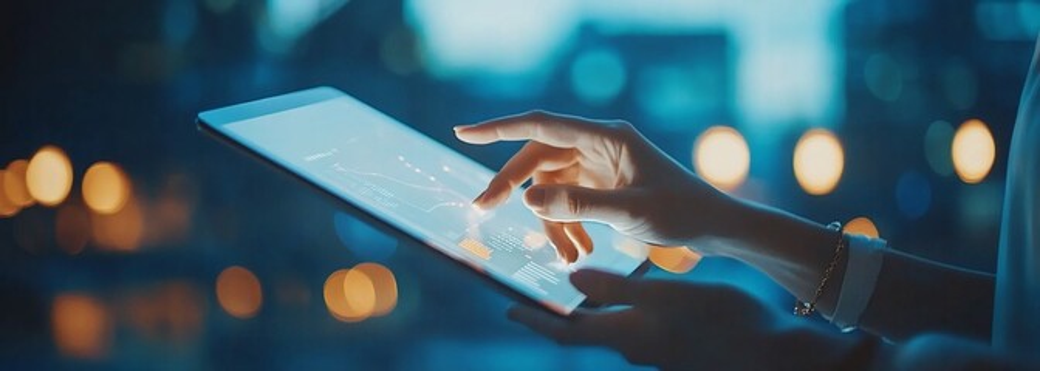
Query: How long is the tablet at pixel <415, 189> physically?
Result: 9 inches
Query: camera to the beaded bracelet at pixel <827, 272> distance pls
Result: 27 inches
